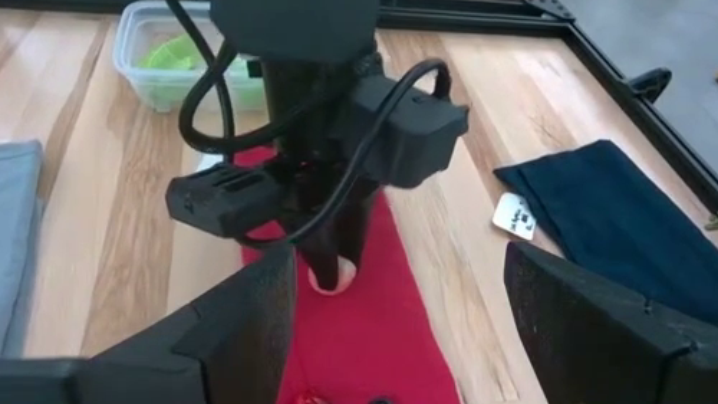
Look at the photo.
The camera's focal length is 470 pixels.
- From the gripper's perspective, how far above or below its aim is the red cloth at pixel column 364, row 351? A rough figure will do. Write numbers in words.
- down by fifteen centimetres
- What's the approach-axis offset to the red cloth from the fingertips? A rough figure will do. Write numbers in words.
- fourteen centimetres
